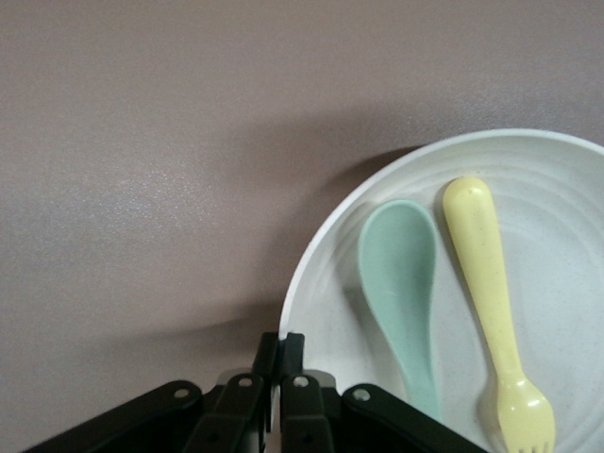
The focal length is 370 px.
**Identify the one closer to the camera: pixel (x=588, y=139) or pixel (x=342, y=420).**
pixel (x=342, y=420)

**Distance between pixel (x=343, y=265) and pixel (x=92, y=149) please
In cm, please. Digits only.**
12.5

**From this vantage point, how far off is pixel (x=392, y=98)? In cm, please. Digits only.**
17.0

**pixel (x=294, y=192) further than 30 cm from cam
Reply YES or NO.**
NO.

